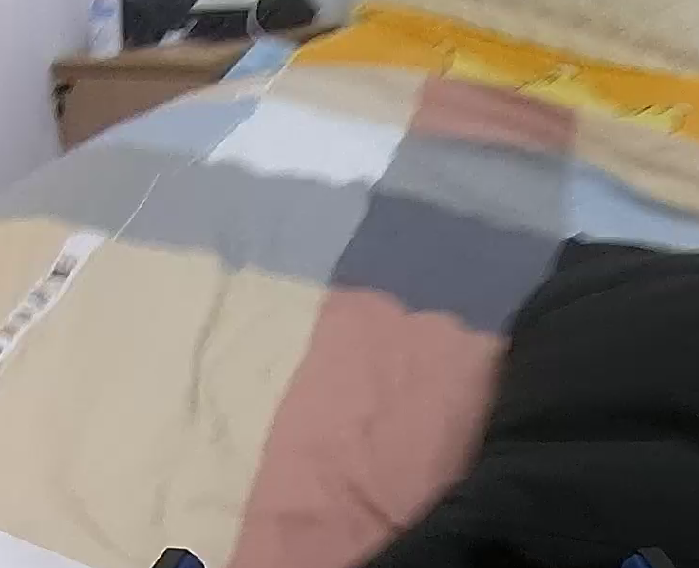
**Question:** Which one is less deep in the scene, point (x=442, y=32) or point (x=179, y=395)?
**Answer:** Point (x=179, y=395)

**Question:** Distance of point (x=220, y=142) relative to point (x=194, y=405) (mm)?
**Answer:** Approximately 371 mm

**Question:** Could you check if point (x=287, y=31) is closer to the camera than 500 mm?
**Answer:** No

